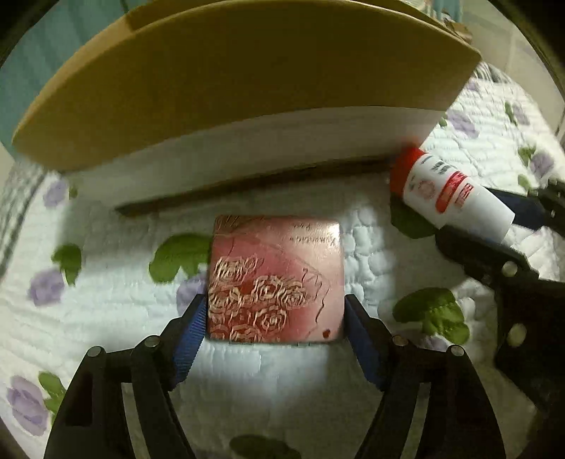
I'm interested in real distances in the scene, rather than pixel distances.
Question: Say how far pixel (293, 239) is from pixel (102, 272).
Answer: Close to 12.3 centimetres.

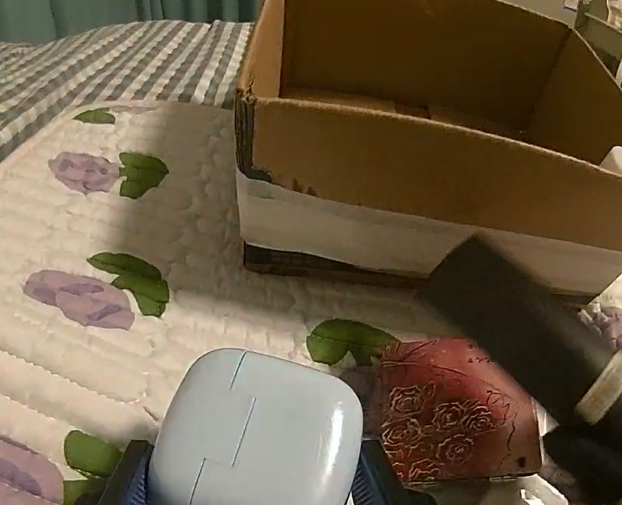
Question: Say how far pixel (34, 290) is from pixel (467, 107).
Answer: Close to 33.5 centimetres.

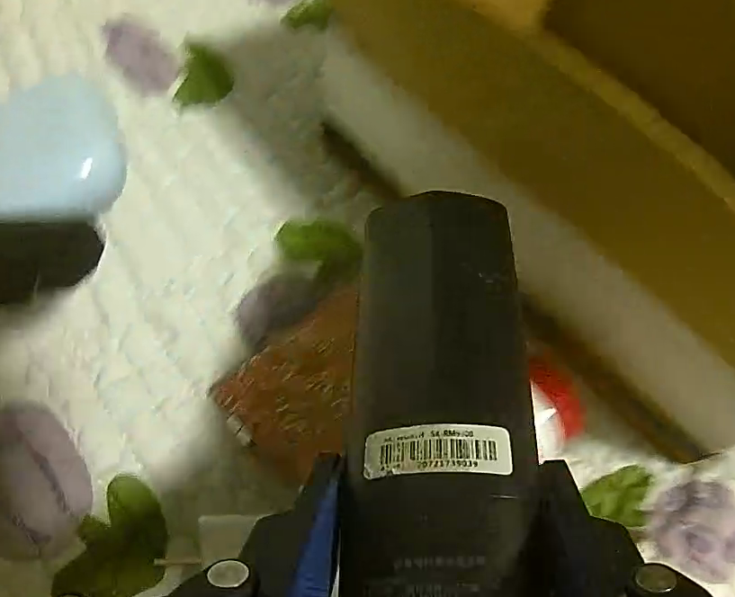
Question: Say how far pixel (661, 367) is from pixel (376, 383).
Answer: Close to 11.5 centimetres.

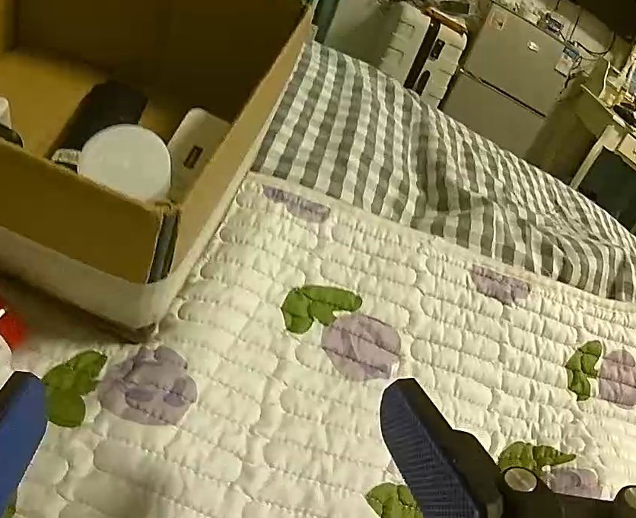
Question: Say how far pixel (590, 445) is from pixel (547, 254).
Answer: Close to 14.3 centimetres.

